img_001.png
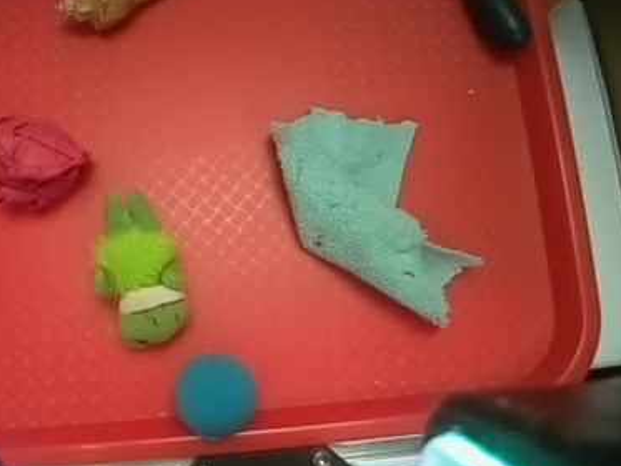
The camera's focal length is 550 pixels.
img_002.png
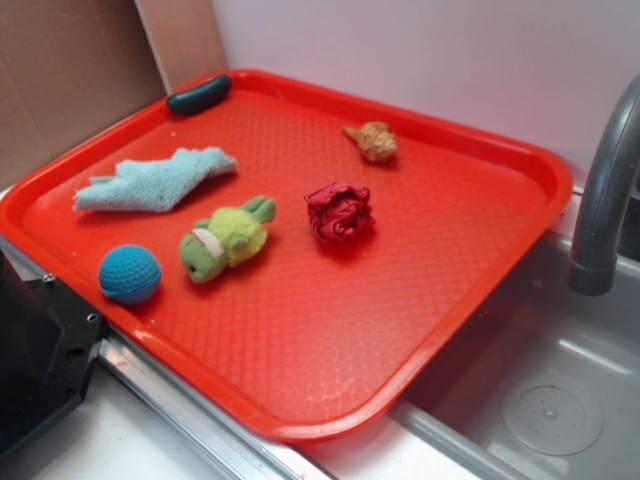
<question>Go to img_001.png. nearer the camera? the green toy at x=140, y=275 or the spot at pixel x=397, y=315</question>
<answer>green toy at x=140, y=275</answer>
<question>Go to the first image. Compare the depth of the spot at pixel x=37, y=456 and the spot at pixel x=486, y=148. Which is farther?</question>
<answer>spot at pixel x=486, y=148</answer>
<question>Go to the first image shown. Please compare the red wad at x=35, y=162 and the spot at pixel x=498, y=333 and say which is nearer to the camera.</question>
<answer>red wad at x=35, y=162</answer>
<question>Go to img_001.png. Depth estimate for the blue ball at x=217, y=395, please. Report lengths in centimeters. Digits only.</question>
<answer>26.0</answer>
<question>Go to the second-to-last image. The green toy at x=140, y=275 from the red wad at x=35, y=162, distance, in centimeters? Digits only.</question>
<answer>7.8</answer>
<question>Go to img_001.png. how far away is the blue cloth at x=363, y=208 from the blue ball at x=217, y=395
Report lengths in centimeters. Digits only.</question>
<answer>12.2</answer>
